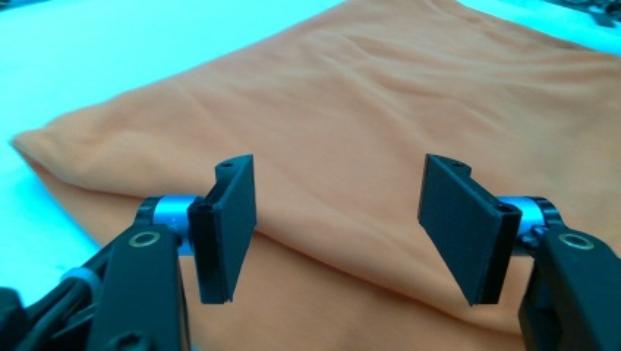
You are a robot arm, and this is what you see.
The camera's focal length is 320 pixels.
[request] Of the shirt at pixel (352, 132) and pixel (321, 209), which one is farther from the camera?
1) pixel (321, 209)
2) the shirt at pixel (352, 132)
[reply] 2
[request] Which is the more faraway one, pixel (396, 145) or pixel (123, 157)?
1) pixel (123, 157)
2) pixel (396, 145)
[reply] 2
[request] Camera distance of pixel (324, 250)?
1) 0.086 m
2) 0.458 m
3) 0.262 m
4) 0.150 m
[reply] 4
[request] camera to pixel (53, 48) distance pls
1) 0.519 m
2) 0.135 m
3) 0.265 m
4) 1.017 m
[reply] 3
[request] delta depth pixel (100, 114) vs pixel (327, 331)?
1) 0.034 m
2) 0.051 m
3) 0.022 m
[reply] 2
